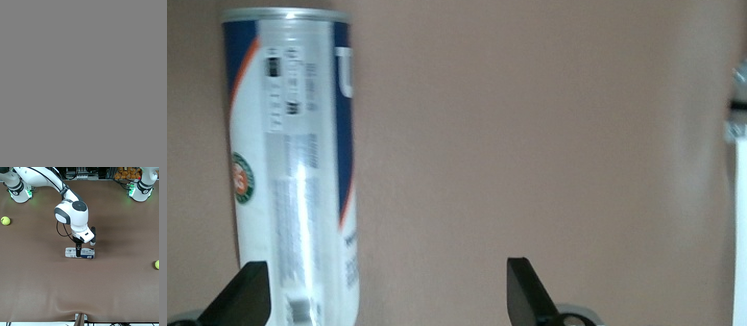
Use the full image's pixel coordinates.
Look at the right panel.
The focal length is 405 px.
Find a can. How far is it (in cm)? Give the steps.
Pixel: (295, 181)
Opposite edges: (233, 187), (353, 179)
Size in pixels = sqrt((353 - 233)^2 + (187 - 179)^2) = 120 px
Real size: about 6.9 cm
Depth = focal length * real size / size in pixels = 405 * 6.9 / 120 = 23.3 cm
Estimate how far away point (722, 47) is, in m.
0.394
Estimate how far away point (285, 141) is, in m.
0.218
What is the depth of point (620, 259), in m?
0.401
